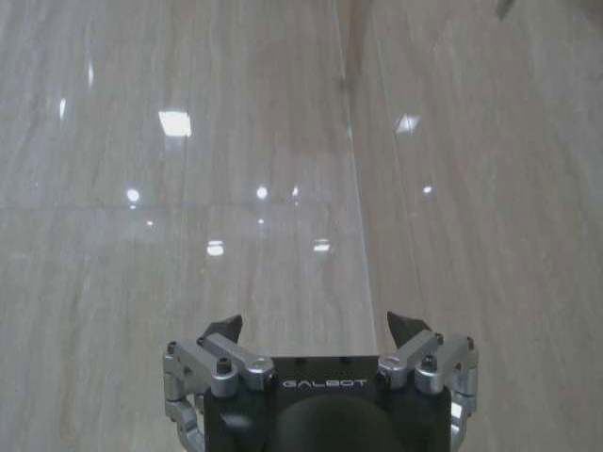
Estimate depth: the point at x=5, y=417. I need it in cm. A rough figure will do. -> 62 cm
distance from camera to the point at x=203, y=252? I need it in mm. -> 777 mm
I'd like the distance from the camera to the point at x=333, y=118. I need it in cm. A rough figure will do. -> 94 cm
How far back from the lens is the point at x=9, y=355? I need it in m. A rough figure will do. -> 0.66 m
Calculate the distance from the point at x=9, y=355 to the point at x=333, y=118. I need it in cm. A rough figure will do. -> 91 cm
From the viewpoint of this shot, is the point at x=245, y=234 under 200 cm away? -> Yes
